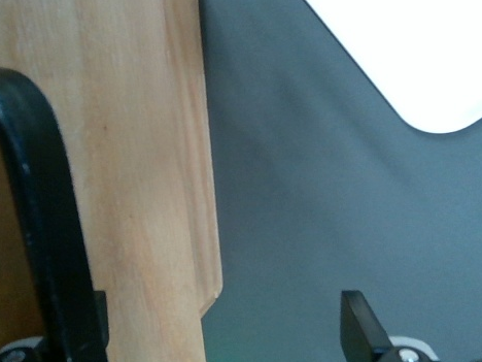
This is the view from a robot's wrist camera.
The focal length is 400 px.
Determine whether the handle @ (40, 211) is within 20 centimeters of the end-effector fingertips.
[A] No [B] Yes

[B] Yes

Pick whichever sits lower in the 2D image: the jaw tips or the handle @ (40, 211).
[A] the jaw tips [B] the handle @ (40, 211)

[A] the jaw tips

